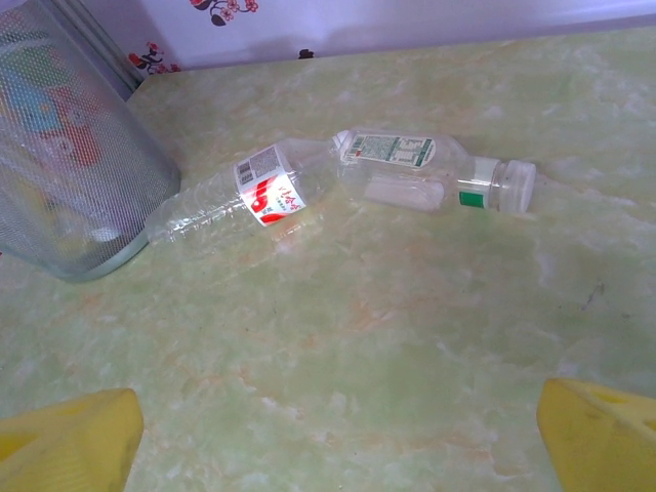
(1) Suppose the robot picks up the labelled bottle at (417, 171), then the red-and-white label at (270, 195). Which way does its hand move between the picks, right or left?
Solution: Left
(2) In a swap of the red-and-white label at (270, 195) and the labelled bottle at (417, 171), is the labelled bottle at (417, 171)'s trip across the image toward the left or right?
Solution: Left
